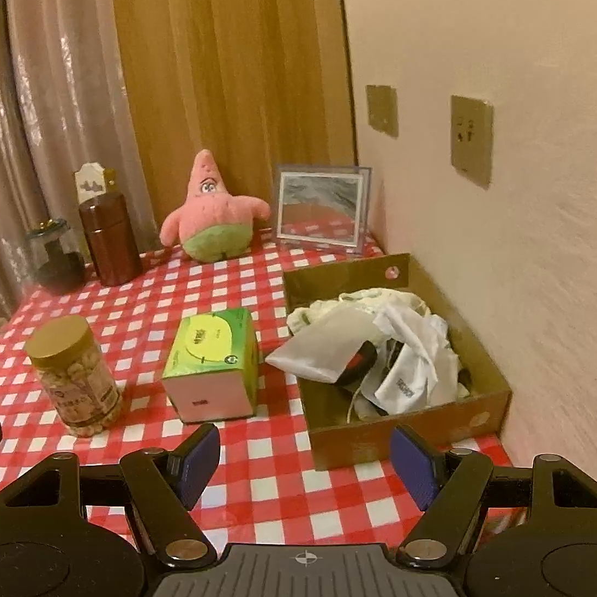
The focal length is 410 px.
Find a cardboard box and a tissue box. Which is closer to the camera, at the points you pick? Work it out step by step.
Cardboard box: at (481, 410), depth ≈ 38.6 cm
Tissue box: at (213, 367), depth ≈ 43.6 cm
Comparison: 38.6 < 43.6
Answer: cardboard box
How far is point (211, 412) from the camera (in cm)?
47.1
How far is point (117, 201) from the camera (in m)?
0.76
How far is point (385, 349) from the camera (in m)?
0.46
